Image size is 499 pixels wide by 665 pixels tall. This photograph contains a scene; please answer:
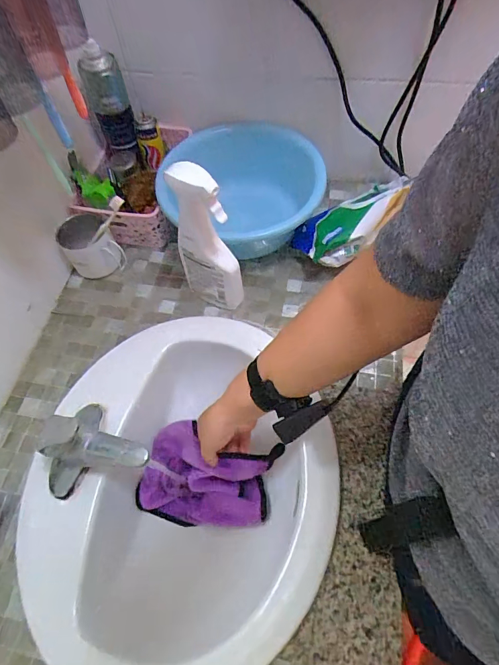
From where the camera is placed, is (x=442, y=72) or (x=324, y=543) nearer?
(x=324, y=543)

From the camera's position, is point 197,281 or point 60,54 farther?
point 197,281

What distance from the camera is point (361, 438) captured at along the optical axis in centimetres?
54.1

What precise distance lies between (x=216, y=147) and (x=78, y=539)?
66.6cm

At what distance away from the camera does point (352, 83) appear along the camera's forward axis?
24.59 inches

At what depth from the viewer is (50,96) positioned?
481 mm

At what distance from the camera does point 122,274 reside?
2.264 feet

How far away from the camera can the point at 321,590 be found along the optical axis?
1.501ft

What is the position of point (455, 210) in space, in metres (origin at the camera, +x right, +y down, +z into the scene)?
(0.124, -0.074, 0.233)

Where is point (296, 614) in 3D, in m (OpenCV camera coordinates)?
(0.053, 0.320, 0.439)

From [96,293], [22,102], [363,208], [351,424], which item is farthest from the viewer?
[96,293]

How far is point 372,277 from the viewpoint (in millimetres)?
329

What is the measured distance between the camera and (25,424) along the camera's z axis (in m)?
0.566

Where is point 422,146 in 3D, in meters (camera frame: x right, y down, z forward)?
(0.297, -0.321, 0.667)

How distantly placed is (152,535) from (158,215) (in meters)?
0.498

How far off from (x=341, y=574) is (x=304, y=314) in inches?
12.66

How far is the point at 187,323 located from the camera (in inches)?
24.79

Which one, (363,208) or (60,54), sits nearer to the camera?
(60,54)

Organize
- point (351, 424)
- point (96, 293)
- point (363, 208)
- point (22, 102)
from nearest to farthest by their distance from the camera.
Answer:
point (22, 102), point (351, 424), point (363, 208), point (96, 293)

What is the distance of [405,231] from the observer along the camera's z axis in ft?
0.880

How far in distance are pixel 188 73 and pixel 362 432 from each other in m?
0.683

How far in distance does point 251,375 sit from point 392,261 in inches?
8.95

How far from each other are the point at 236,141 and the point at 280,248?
8.46 inches
